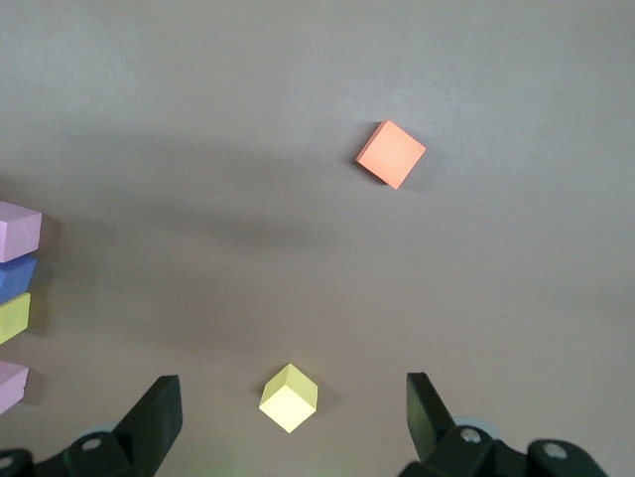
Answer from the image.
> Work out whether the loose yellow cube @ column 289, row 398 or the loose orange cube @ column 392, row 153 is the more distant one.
the loose yellow cube
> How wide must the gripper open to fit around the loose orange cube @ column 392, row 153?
6 cm
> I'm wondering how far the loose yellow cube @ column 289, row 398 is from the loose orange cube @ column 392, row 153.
38 cm
